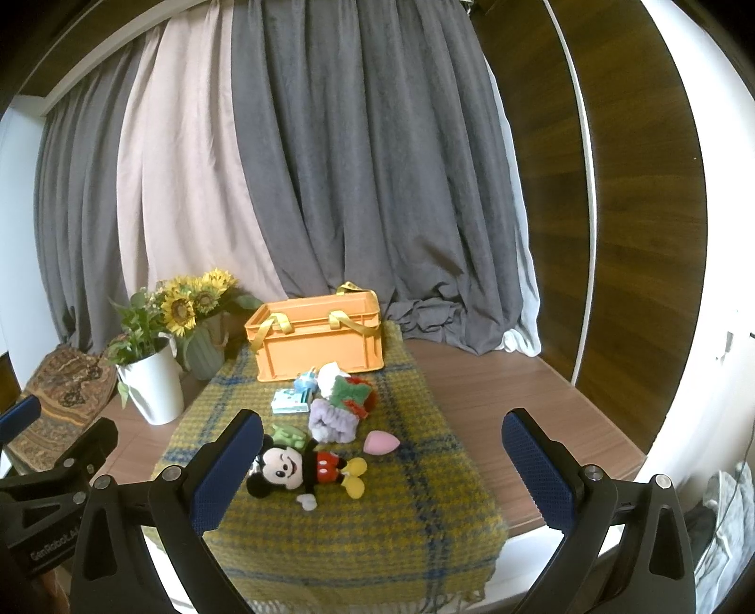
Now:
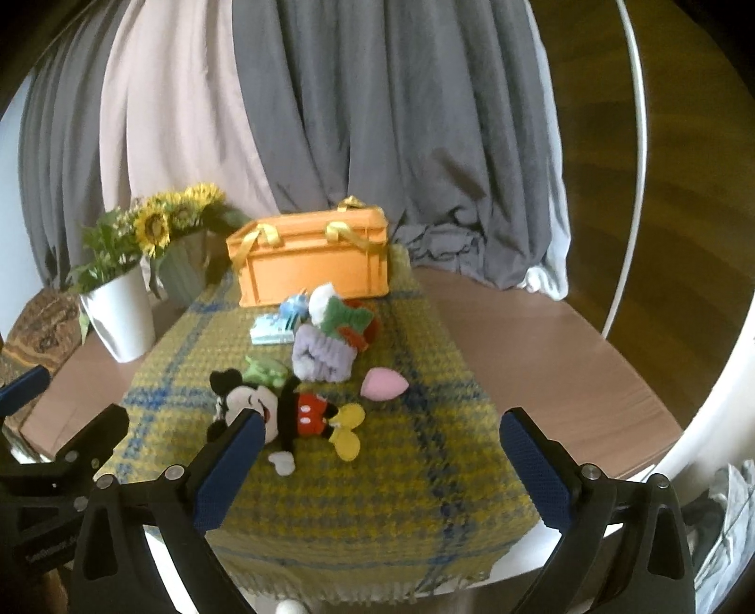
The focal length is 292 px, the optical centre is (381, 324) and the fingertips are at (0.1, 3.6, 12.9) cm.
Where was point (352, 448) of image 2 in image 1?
[359, 489]
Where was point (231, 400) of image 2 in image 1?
[267, 458]
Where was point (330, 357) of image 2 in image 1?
[338, 424]
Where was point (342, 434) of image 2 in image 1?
[351, 480]
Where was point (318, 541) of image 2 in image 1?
[336, 554]
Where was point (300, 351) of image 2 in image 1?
[315, 420]
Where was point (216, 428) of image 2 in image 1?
[254, 478]
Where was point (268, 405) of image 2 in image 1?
[295, 460]
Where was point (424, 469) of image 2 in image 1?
[413, 502]
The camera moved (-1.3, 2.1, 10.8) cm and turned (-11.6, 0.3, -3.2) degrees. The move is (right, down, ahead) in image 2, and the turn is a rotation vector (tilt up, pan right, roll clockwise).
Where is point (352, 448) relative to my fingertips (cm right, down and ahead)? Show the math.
Same point in image 1: (359, 489)
Lens distortion: too large to triangulate
Depth by eye ≈ 25.0 cm
Right of the camera ≈ -2.6 cm
Down from the camera ≈ 11.3 cm
From the fingertips = (right, down, depth) − fingertips = (-2.6, 11.3, 25.0) − (0.1, 3.6, 12.9) = (-2.7, 7.7, 12.1) cm
Between the fingers? no
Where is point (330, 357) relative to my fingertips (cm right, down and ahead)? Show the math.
Same point in image 1: (338, 424)
Lens distortion: small
Without the rotation = (338, 424) rotated by (11.6, -0.3, 3.2) degrees = (335, 359)
Shift in x = 335 − 330 = 5 px, too small to triangulate
Depth by eye ≈ 33.9 cm
Right of the camera = (x − centre x) × depth ÷ focal length = (330 − 381) × 33.9 ÷ 292 = -5.9 cm
Down from the camera = (y − centre y) × depth ÷ focal length = (357 − 324) × 33.9 ÷ 292 = 3.8 cm
From the fingertips = (right, down, depth) − fingertips = (-5.9, 3.8, 33.9) − (0.1, 3.6, 12.9) = (-6.0, 0.2, 21.0) cm
Between the fingers? no
